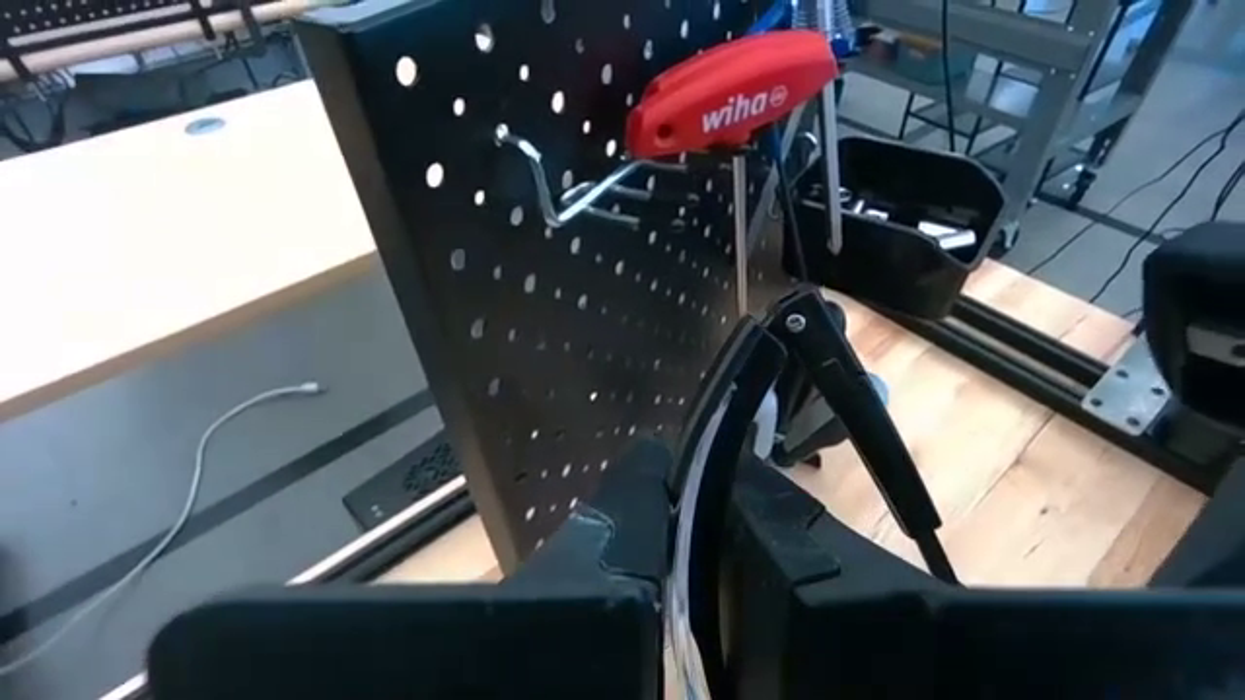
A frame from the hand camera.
What does the red T-handle key measure across in centimeters? Just the number.
3.3

camera to the red T-handle key distance pls
Answer in centimeters. Just the number.
20.3

Tell me the actual length of the red T-handle key. Answer in centimeters. Just the number.
7.9

